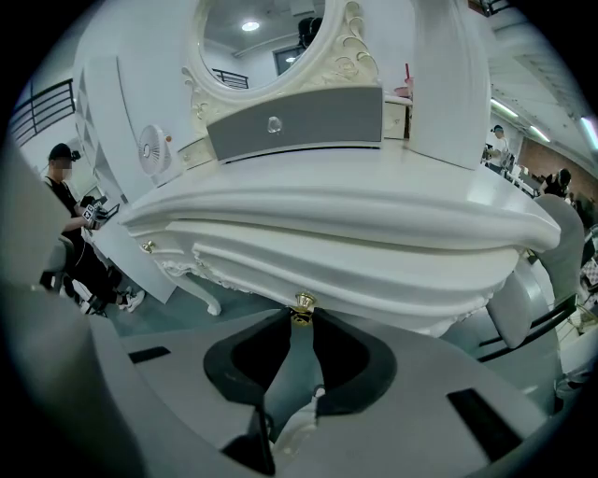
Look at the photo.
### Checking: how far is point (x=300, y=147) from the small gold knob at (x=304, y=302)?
around 17.3 centimeters

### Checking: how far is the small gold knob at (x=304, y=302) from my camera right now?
around 11.9 centimeters

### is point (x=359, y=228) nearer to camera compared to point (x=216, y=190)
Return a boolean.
true

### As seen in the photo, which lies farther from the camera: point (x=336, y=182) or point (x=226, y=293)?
point (x=226, y=293)

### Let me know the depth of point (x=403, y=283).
around 7.6 centimeters

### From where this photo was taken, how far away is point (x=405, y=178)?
around 6.8 centimeters

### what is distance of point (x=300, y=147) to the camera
around 15.4 centimeters

